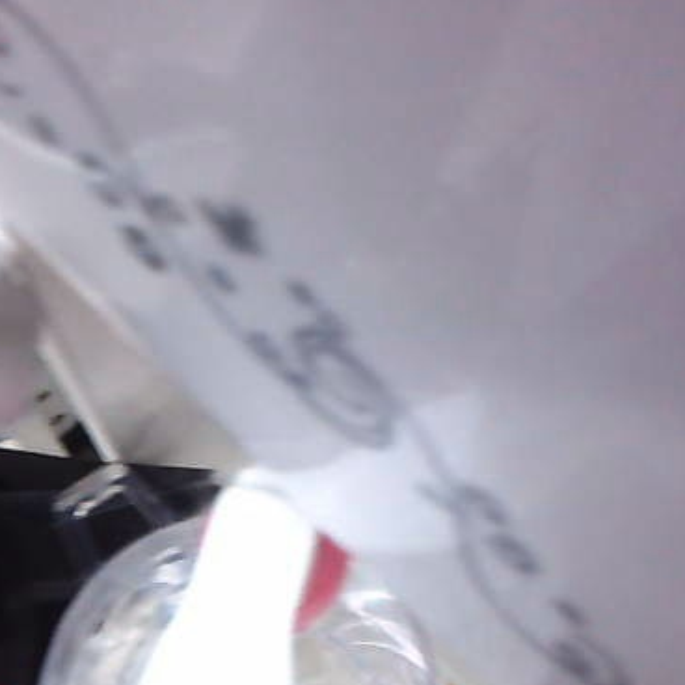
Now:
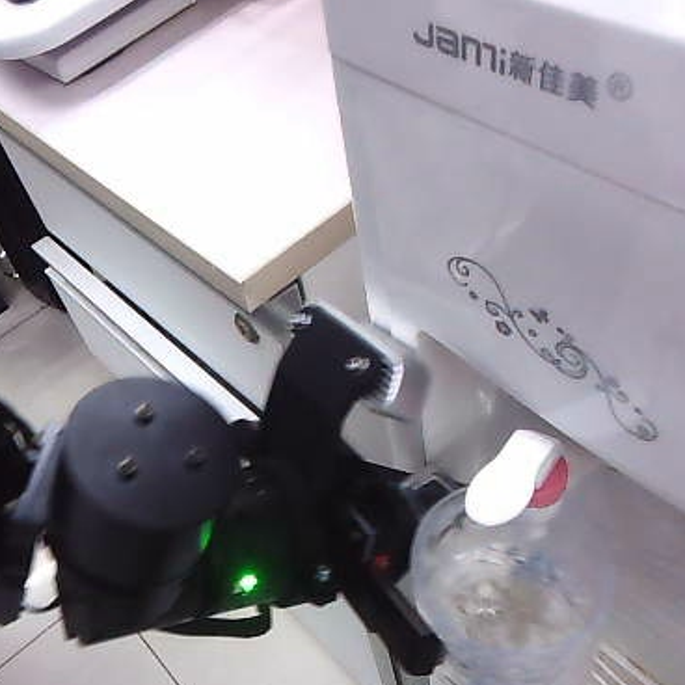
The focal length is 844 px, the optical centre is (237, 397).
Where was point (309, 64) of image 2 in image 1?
out of view
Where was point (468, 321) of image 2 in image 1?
[62, 205]
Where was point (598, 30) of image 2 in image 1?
out of view
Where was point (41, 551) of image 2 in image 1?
out of view
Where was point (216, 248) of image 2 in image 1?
out of view
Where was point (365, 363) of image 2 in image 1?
out of view
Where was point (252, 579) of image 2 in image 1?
out of view
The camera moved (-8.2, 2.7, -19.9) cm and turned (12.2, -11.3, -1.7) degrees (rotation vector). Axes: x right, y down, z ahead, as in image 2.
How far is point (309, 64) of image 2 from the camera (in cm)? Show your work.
Same point in image 1: out of view, so can't triangulate
Depth ≈ 57.9 cm
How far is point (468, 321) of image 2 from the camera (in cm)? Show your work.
Same point in image 1: (62, 205)
Lens distortion: small
Without the rotation = (62, 205) rotated by (-12.2, 11.3, 1.7) degrees = (237, 388)
Shift in x = 237 - 468 = -231 px
Pixels from centre = 237 - 237 = 0 px
Depth = (focal length × move right - pixels from centre × move ahead) / shift = (844 × (-8.2) - 0 × (-19.9)) / (-231) = (-6920.8 - 0) / (-231) = -6920.8 / (-231) = 30.0 cm
